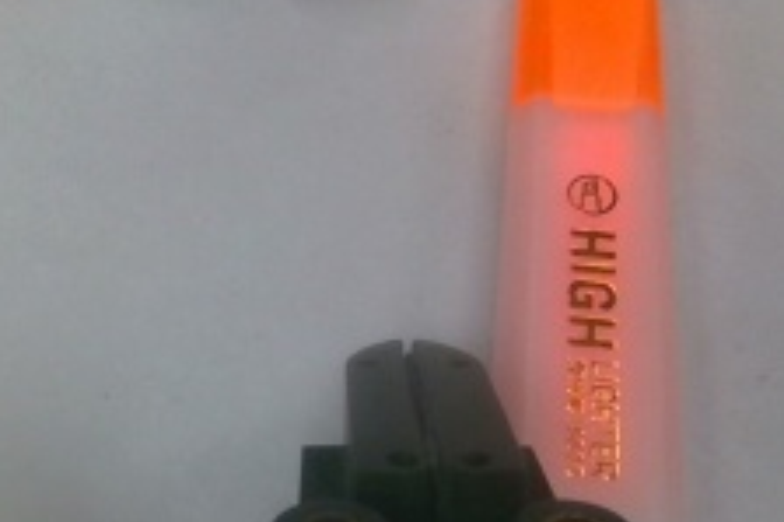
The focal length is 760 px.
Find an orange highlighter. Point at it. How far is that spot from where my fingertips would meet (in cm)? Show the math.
Where the fingertips would meet: at (402, 400), depth ≈ 11.2 cm
Orange highlighter: at (582, 348), depth ≈ 10.1 cm
Forward = object depth − fingertip depth = 10.1 − 11.2 = -1.1 cm
Right of the fingertips ≈ 2.3 cm
Down from the fingertips ≈ -0.7 cm
Straight-line distance = √(forward² + right² + down²) = √((-1.1)² + 2.3² + (-0.7)²) = 2.6 cm
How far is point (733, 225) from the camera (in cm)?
12.2
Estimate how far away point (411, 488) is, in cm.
7.4
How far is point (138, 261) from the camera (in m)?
0.130
